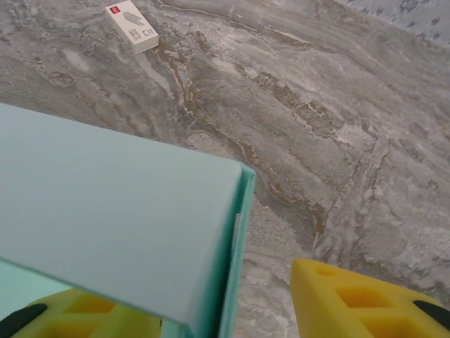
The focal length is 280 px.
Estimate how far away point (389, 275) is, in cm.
28.3
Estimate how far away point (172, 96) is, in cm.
28.8
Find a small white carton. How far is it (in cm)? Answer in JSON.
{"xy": [129, 21], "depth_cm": 28.6}
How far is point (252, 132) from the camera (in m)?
0.298
